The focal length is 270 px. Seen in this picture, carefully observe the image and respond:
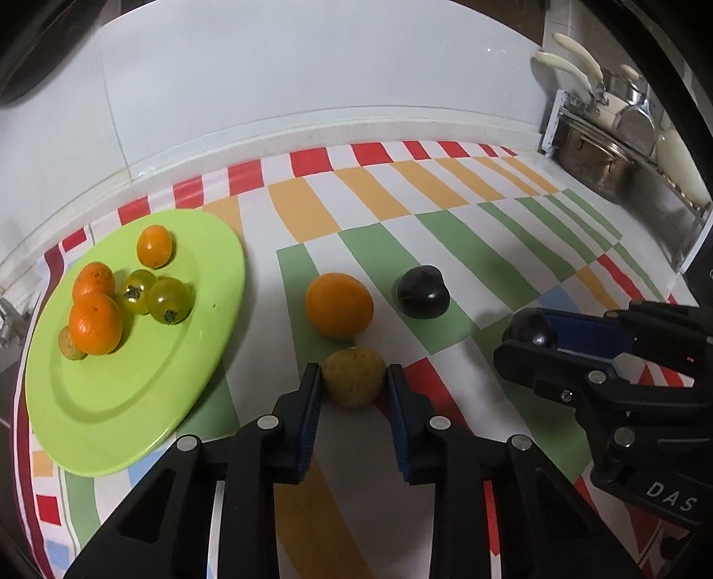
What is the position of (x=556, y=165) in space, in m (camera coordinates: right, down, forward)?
(0.415, -0.281, 0.391)

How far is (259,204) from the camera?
0.747ft

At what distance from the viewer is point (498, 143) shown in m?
0.373

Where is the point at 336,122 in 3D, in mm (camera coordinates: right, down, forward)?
(-19, -212, 272)

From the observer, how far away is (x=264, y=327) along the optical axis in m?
0.146

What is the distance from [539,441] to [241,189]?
315 mm

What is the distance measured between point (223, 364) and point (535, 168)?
0.489 metres

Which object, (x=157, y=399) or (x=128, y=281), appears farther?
(x=128, y=281)

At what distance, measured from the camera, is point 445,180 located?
26.7cm

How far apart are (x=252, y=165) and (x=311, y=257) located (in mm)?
159

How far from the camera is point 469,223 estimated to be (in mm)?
216

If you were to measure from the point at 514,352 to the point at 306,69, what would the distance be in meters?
0.315

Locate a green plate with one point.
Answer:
(112, 401)

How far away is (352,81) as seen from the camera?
24.1cm

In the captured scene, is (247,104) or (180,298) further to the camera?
(247,104)

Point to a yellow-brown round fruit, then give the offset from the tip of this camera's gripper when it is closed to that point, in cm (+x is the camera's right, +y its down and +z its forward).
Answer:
[353, 377], offset (0.0, -0.5, -2.3)

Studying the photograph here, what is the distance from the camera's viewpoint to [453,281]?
6.72 inches

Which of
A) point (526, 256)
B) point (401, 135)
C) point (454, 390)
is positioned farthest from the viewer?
point (401, 135)

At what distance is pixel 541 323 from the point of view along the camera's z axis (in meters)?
0.098
